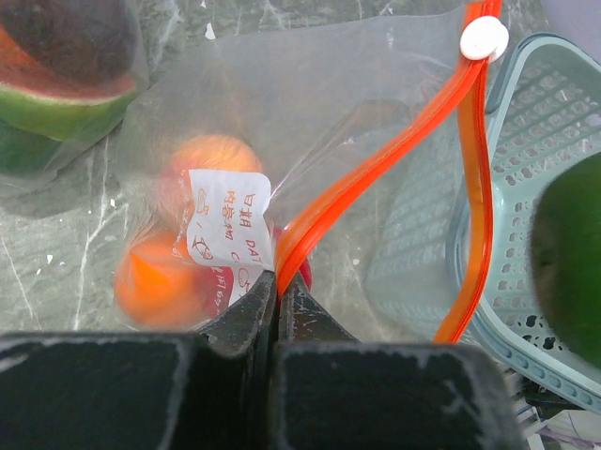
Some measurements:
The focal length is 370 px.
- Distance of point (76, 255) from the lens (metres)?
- Approximately 0.309 m
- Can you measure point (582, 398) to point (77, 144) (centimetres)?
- Approximately 41.1 cm
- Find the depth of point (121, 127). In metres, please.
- Approximately 0.340 m
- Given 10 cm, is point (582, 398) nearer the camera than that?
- No
